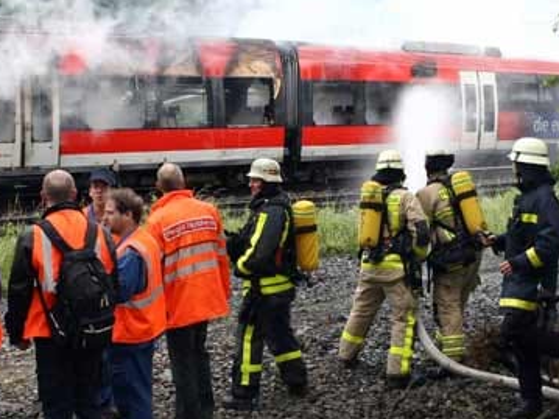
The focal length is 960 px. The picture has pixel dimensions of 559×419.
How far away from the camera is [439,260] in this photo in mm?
7019

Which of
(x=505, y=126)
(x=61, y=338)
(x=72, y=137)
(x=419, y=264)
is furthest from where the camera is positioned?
(x=505, y=126)

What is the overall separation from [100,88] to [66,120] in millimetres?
843

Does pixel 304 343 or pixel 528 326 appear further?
pixel 304 343

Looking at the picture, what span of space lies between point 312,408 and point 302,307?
2.96 metres

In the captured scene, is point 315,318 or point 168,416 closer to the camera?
point 168,416

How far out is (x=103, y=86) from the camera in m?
16.0

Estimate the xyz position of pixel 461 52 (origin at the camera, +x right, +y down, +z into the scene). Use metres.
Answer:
(4.03, -3.48, 21.36)

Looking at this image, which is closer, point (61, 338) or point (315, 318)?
point (61, 338)

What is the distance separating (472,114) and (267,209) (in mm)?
15717

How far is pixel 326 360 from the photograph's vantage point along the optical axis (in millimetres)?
7370

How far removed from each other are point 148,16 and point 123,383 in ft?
45.0

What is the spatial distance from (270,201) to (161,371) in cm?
170

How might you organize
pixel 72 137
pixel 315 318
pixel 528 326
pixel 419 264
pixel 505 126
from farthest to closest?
pixel 505 126, pixel 72 137, pixel 315 318, pixel 419 264, pixel 528 326

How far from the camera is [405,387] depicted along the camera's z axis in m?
6.63

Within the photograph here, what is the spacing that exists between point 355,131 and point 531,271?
45.2 feet

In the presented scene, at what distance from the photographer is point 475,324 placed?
27.1 feet

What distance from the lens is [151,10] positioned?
21.2m

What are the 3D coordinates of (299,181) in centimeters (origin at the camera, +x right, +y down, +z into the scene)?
(41, -57, 1949)

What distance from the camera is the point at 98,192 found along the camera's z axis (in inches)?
244

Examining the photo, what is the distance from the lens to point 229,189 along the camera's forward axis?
18.3 m

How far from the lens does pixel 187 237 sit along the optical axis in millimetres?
5769

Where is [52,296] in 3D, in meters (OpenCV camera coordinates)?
(-1.10, 0.42, 4.63)
